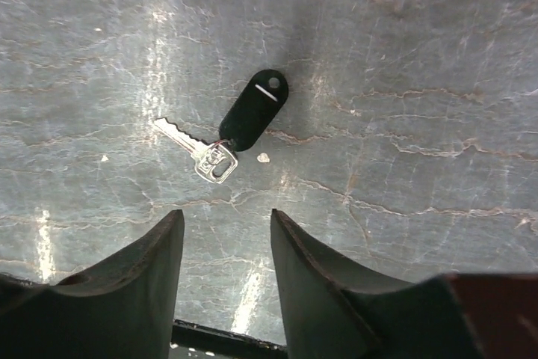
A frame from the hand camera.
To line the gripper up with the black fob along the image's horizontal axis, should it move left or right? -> Right.
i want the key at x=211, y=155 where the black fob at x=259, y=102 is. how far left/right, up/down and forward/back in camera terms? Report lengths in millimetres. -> Right by 27 millimetres / up by 26 millimetres / back by 19 millimetres.
